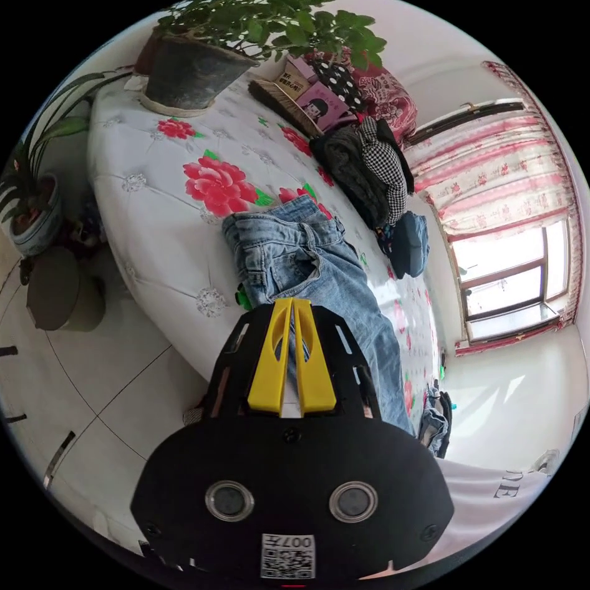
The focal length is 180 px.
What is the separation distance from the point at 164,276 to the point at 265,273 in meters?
0.123

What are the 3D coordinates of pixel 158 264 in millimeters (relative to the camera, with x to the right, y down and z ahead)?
(-162, -37, 170)

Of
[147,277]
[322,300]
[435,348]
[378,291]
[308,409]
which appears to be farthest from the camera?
[435,348]

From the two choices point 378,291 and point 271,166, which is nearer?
point 271,166

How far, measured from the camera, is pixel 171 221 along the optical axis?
0.185 meters

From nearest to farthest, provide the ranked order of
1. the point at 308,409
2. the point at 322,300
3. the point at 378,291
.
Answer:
the point at 308,409
the point at 322,300
the point at 378,291

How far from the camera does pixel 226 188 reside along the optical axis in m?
0.259

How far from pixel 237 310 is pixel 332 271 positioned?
186 millimetres

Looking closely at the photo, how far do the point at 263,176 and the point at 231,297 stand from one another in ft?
0.935

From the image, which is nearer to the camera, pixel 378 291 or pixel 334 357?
pixel 334 357

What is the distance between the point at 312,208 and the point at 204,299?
0.274 meters

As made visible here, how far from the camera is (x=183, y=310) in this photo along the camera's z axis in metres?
0.181

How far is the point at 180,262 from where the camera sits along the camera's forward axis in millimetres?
186

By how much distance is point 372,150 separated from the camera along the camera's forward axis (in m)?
0.436

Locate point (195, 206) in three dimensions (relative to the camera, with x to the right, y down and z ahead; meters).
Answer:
(-0.143, -0.128, 0.211)

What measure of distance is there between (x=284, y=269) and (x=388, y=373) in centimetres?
46.0

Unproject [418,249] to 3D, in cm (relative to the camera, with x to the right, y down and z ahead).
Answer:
(58.4, -21.7, 70.1)

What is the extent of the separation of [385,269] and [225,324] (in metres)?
0.721

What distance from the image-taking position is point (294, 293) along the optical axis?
0.828ft

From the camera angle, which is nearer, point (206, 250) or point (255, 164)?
point (206, 250)

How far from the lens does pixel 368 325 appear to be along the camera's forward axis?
399mm

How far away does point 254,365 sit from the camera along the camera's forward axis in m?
0.074

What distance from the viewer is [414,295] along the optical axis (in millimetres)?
1107
